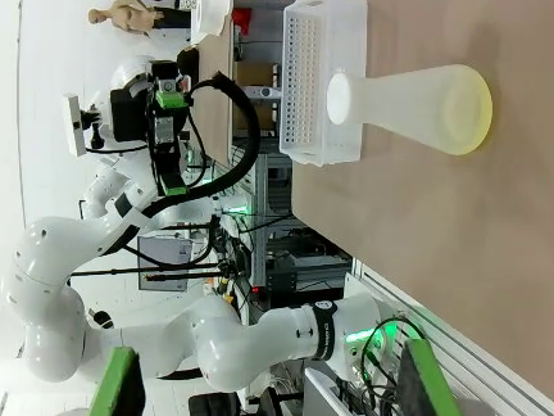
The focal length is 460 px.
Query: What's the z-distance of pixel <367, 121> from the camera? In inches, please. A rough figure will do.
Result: 27 in from the camera.
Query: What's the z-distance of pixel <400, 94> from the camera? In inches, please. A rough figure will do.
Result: 23 in from the camera.
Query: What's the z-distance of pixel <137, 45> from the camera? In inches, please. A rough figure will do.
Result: 145 in from the camera.
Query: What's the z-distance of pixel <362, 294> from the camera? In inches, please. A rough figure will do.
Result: 40 in from the camera.
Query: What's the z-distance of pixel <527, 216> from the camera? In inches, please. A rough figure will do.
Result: 17 in from the camera.
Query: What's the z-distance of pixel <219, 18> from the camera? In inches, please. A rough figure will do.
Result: 67 in from the camera.
